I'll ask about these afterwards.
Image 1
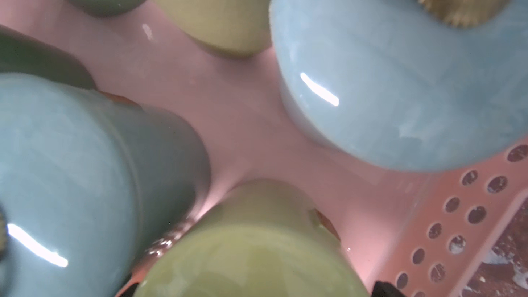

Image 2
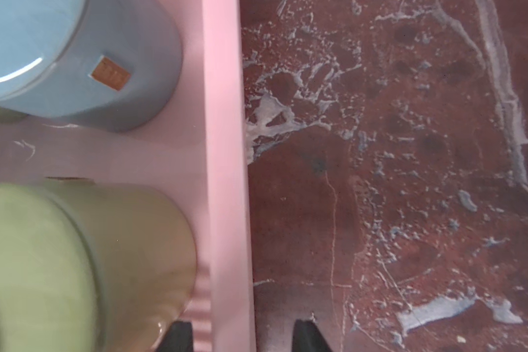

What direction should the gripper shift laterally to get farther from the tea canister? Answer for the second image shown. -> right
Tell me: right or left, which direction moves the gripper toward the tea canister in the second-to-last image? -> left
